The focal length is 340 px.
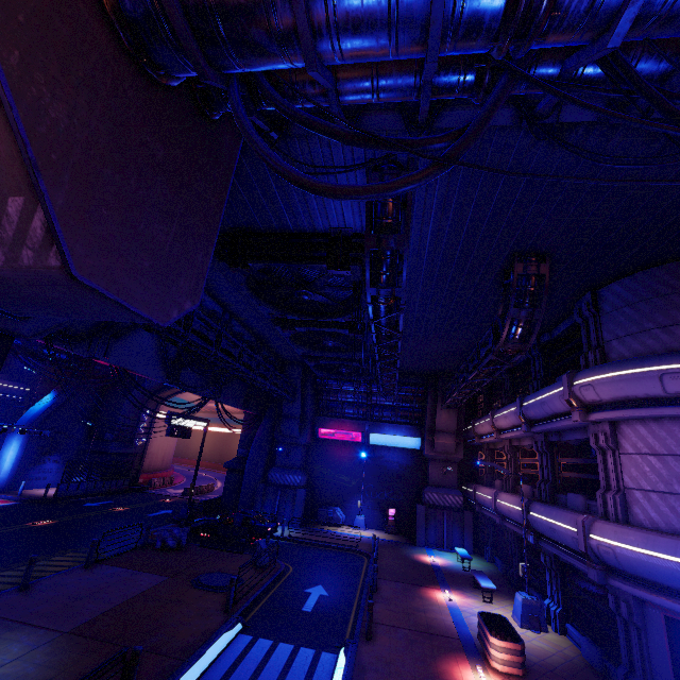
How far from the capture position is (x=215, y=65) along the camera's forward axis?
4.75 m

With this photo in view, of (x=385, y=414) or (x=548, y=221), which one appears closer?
(x=548, y=221)

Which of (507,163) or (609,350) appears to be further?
(609,350)

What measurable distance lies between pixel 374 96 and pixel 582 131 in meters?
4.78

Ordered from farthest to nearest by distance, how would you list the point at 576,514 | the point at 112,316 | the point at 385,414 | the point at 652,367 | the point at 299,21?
the point at 385,414 → the point at 576,514 → the point at 652,367 → the point at 112,316 → the point at 299,21

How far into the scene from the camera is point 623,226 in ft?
31.7

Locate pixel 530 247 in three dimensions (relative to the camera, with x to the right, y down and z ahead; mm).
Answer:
(6144, -2995, 10953)

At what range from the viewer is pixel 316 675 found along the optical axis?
376 inches

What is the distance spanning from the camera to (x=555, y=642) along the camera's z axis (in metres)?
12.7

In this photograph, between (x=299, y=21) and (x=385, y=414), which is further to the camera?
(x=385, y=414)

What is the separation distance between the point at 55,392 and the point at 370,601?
33836 millimetres

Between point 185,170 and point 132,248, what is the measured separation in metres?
1.94

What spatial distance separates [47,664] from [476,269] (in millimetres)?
16817

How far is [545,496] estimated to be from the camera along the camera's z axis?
14992 millimetres

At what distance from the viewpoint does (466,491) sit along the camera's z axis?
26.9 m

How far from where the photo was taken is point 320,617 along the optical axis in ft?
42.3

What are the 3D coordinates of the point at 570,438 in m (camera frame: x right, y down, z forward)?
(9.48, 4.05, 14.02)

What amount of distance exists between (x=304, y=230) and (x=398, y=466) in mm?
24991

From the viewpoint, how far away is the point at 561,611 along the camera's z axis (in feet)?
44.4

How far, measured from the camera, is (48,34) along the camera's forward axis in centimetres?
353

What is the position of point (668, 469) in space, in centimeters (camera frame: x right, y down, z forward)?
(906, 356, 937)

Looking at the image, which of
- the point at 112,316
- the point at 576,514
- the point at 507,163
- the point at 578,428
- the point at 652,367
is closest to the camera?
the point at 112,316

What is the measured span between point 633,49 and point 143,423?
44178mm
